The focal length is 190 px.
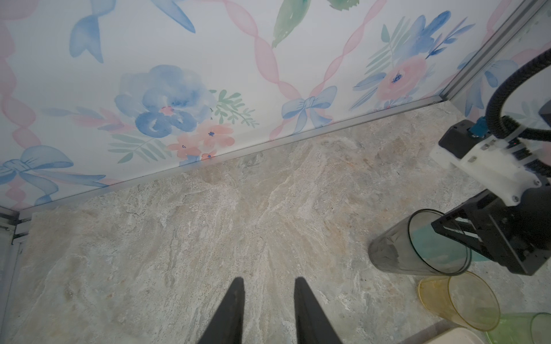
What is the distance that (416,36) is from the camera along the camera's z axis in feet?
1.394

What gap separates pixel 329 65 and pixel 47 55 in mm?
438

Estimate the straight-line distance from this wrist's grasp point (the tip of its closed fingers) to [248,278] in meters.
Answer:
0.297

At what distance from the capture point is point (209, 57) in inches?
12.15

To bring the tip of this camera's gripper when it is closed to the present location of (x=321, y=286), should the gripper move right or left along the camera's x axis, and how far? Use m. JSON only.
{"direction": "right", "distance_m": 0.092}

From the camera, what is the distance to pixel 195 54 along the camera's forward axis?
0.980 ft

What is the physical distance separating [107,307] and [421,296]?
555 mm

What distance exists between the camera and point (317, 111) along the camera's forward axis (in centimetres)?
50.5

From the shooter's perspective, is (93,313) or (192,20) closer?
(192,20)

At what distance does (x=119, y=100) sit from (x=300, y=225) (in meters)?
0.387

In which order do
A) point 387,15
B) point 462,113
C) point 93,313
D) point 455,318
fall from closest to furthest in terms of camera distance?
point 455,318, point 93,313, point 387,15, point 462,113

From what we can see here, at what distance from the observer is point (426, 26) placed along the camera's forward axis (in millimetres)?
411

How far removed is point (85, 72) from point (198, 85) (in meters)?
0.149

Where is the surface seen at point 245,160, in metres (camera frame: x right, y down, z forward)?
(-0.064, -0.034, 0.474)

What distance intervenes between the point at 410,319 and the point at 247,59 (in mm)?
514

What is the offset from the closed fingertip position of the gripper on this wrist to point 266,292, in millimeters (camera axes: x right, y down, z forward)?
(-9, 149, 255)

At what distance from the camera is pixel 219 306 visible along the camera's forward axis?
74mm

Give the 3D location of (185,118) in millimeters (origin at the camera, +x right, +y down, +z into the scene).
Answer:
(-169, -104, 381)

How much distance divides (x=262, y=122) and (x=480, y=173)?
1.231 feet

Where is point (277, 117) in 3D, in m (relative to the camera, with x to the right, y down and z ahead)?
(0.015, -0.130, 0.470)

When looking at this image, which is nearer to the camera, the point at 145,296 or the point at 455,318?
the point at 455,318

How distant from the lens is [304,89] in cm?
43.1

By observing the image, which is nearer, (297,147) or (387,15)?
(387,15)

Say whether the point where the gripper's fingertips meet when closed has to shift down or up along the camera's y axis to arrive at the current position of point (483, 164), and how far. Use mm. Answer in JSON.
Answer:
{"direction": "up", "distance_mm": 62}

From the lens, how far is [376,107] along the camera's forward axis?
1.925 ft

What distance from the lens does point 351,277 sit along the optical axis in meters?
0.367

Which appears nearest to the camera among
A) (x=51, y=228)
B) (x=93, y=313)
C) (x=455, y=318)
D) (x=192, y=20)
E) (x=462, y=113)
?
(x=192, y=20)
